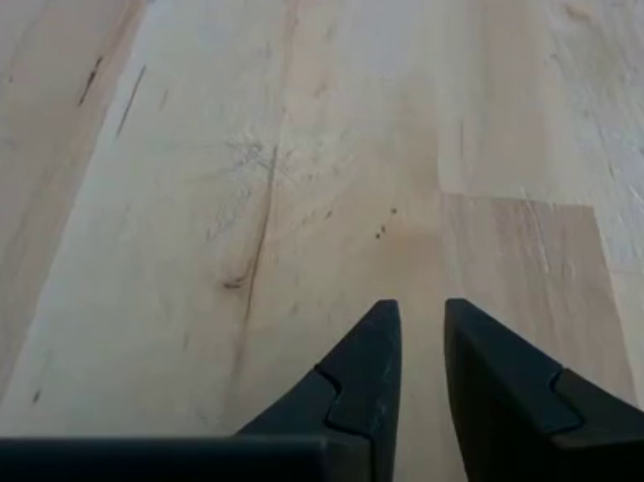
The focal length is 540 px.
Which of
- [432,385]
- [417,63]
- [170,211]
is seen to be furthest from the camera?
[417,63]

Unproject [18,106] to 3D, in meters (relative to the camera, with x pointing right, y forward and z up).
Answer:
(-0.079, 0.150, 0.035)

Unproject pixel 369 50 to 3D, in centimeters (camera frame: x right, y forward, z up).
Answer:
(1.5, 16.9, 6.0)

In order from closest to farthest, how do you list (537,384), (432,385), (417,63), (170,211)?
(537,384)
(432,385)
(170,211)
(417,63)

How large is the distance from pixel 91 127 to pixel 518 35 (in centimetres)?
13.6

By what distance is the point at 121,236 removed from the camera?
131 millimetres

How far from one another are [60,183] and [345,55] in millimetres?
88

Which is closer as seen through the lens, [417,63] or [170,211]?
[170,211]

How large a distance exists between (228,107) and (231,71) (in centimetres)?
1.4

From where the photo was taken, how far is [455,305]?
102 millimetres

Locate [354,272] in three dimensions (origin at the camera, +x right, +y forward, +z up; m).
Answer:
(0.008, 0.129, -0.007)

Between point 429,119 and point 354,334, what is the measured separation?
8.8 centimetres

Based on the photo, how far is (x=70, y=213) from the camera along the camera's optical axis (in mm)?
134

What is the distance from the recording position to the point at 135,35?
0.17 meters

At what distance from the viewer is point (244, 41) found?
16.7cm

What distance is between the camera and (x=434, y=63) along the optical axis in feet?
0.55

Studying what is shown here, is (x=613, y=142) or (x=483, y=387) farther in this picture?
(x=613, y=142)

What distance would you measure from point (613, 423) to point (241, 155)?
0.11 m

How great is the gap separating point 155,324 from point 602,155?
0.13 meters

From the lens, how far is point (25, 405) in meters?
0.11

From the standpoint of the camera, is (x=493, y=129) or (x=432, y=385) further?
(x=493, y=129)

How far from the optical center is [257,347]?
11.8cm

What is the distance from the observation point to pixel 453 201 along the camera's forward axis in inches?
5.53
